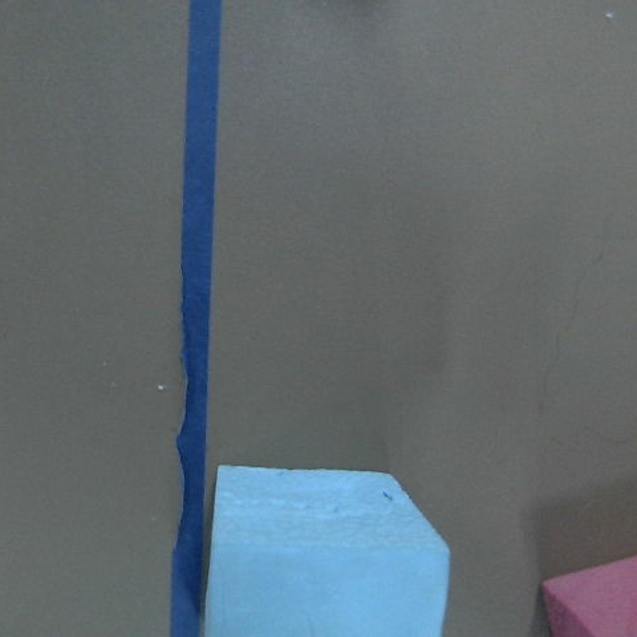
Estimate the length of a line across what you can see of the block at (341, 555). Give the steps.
Real span ≈ 5.7 cm
Endpoints: (211, 551), (447, 560)
Span in pixels = √((447 - 211)² + (560 - 551)²) = 236 px
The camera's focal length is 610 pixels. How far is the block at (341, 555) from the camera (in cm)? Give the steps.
Depth = focal length · real span / span in pixels = 610 · 5.7 / 236 = 14.7 cm
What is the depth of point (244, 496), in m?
0.179
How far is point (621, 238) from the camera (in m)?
0.207
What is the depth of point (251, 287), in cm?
20.0
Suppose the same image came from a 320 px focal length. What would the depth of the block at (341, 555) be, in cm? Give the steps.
Depth = focal length · real span / span in pixels = 320 · 5.7 / 236 = 7.7 cm
